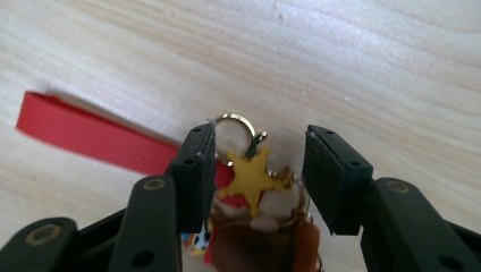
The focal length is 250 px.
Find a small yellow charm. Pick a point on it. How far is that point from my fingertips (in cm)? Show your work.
Where the fingertips would meet: at (259, 150), depth ≈ 11.2 cm
Small yellow charm: at (251, 181), depth ≈ 11.9 cm
Ahead = object depth - fingertip depth = 11.9 - 11.2 = 0.7 cm
Right of the fingertips ≈ -0.3 cm
Down from the fingertips ≈ 1.6 cm
Distance = √(ahead² + right² + down²) = √(0.7² + (-0.3)² + 1.6²) = 1.8 cm
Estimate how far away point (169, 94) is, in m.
0.111
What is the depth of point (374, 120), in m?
0.117
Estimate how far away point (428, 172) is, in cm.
12.3
